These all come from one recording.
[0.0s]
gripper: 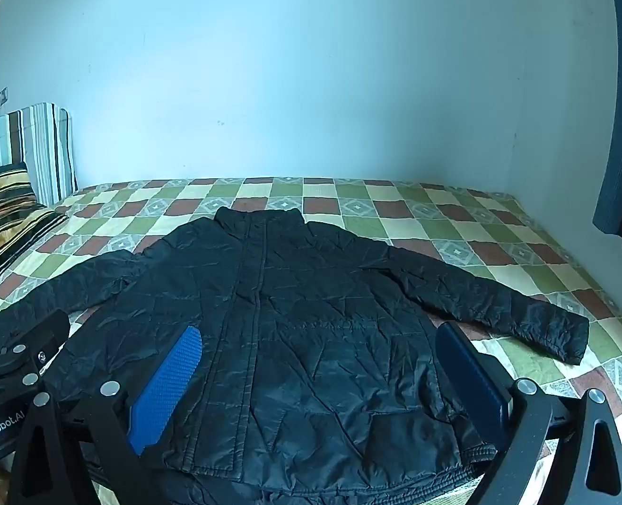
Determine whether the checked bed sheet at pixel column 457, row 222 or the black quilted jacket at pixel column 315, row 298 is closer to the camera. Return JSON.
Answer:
{"result": "black quilted jacket"}
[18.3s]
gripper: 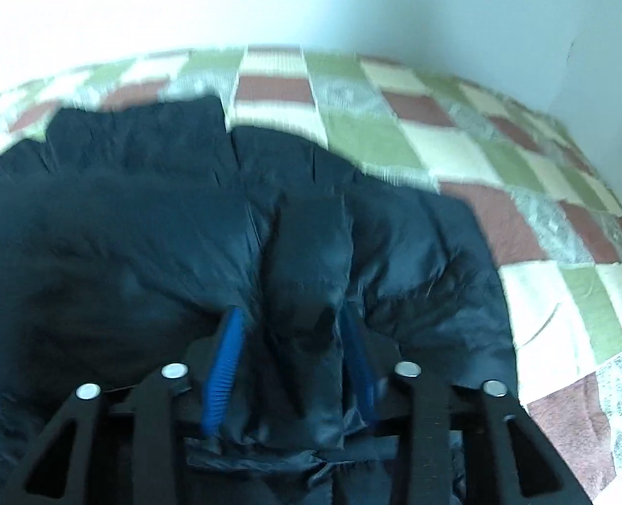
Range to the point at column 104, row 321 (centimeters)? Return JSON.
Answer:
{"result_cm": 12.1}
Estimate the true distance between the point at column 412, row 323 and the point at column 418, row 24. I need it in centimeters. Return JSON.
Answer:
{"result_cm": 59.7}
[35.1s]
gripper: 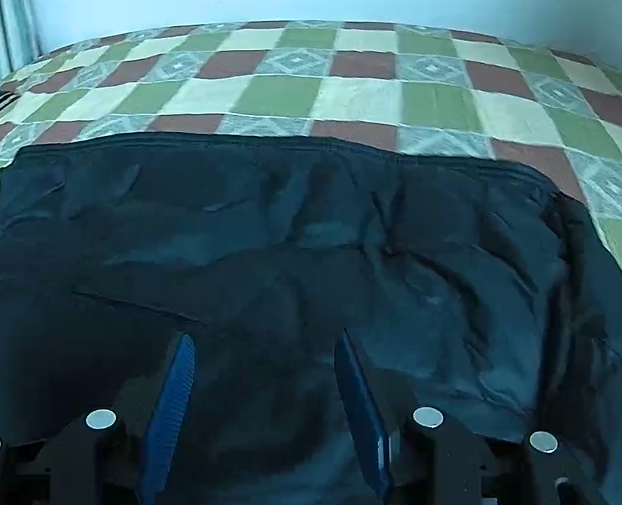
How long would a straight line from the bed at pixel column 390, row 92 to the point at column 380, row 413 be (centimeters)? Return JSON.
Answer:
{"result_cm": 45.5}
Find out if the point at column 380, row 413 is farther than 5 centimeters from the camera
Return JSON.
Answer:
{"result": true}
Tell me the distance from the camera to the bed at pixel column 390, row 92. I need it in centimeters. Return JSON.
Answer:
{"result_cm": 46.1}
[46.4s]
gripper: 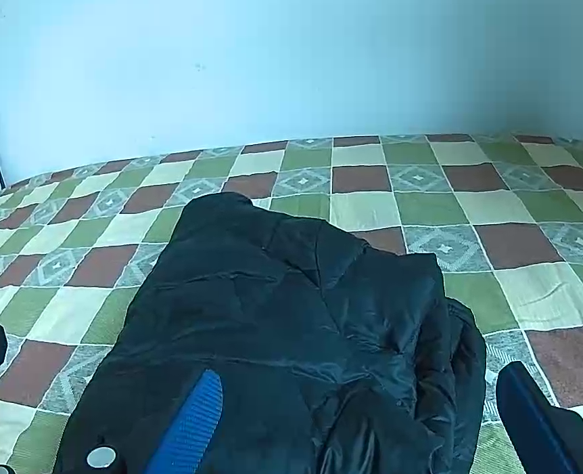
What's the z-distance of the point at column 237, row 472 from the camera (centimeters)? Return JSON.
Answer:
{"result_cm": 18.7}
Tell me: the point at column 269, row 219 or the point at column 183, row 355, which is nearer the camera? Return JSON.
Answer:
{"result": "point at column 183, row 355"}
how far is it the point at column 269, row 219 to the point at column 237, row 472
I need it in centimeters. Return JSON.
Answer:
{"result_cm": 25.0}
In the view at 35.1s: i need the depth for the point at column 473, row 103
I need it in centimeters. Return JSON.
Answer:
{"result_cm": 43.9}
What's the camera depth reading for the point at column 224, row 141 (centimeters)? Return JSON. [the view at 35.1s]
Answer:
{"result_cm": 29.4}
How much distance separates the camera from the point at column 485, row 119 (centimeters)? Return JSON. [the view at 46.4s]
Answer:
{"result_cm": 82.4}
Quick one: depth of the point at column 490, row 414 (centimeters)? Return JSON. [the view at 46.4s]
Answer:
{"result_cm": 28.0}
